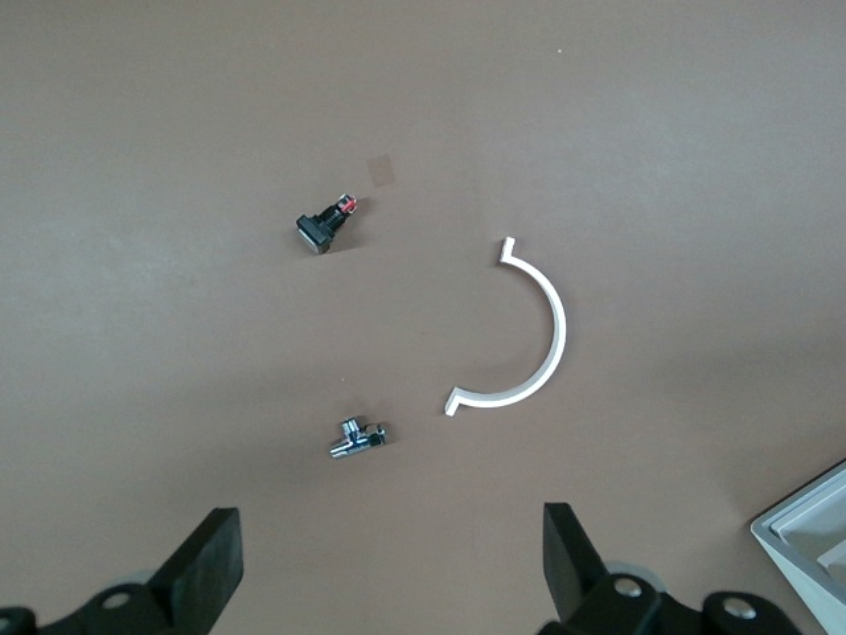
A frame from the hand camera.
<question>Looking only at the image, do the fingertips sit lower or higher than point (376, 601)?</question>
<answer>higher</answer>
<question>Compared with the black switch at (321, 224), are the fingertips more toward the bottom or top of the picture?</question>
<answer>bottom</answer>
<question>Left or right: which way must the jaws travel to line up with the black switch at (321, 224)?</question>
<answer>left</answer>
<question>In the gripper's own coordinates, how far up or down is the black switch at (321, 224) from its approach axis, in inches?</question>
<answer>up by 5.1 inches</answer>
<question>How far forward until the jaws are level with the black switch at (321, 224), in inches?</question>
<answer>13.6 inches</answer>
